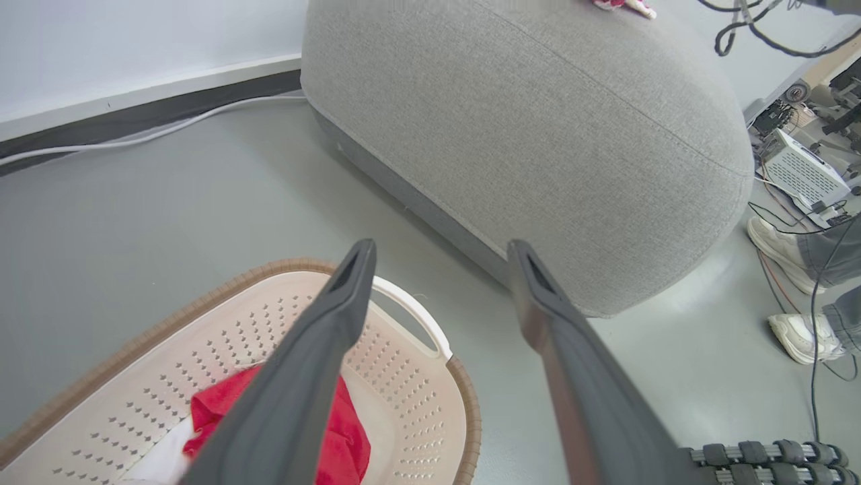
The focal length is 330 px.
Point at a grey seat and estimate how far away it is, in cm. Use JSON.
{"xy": [539, 121], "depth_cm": 29.2}
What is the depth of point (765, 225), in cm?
84.2
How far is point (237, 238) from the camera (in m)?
0.385
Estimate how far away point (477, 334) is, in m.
0.414
